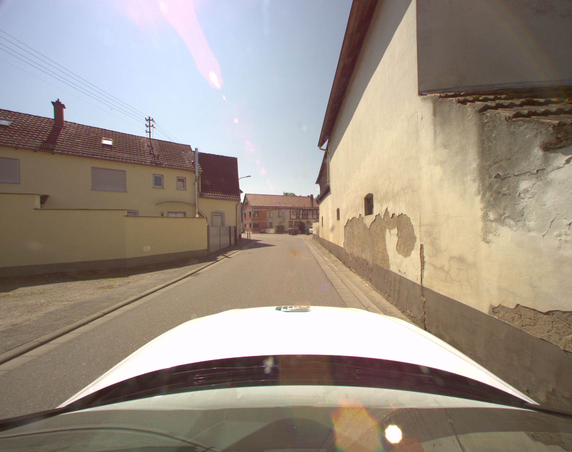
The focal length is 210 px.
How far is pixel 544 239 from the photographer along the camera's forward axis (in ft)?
4.87

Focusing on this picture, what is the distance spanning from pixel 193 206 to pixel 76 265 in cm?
883

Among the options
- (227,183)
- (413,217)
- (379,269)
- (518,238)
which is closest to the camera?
(518,238)

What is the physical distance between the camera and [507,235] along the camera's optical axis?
1.74 m

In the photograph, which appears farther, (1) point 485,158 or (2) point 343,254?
(2) point 343,254

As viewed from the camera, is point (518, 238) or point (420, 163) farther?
point (420, 163)

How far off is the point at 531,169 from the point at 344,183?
232 inches

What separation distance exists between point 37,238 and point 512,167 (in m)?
12.2

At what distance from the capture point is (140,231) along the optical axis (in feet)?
29.8

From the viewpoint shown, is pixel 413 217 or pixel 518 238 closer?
pixel 518 238

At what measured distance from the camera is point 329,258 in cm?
934

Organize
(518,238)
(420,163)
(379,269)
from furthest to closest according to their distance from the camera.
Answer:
(379,269) > (420,163) > (518,238)

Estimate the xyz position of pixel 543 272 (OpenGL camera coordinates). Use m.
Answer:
(1.78, -0.33, -1.51)

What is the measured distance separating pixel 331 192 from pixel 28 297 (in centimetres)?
1035

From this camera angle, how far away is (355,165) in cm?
593

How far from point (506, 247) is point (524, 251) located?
135 millimetres

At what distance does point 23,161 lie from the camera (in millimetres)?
11326

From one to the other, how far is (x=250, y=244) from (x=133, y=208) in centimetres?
867

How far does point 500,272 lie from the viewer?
180cm

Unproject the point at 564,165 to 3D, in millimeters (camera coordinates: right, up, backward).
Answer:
(1752, 370, -1366)

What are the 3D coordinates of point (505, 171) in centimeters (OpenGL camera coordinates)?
(174, 42, -173)

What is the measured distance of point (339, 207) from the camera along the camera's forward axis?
843 centimetres

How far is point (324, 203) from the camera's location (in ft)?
42.3
